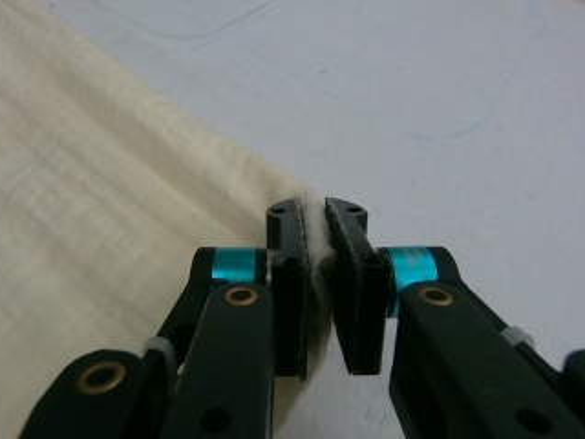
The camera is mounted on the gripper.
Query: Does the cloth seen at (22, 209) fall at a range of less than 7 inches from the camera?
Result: yes
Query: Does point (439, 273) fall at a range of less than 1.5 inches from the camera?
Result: no
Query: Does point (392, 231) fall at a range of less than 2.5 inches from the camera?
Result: no
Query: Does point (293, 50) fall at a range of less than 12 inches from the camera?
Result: yes
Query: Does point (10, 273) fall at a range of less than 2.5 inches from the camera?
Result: no
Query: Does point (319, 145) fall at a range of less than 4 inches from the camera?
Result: no
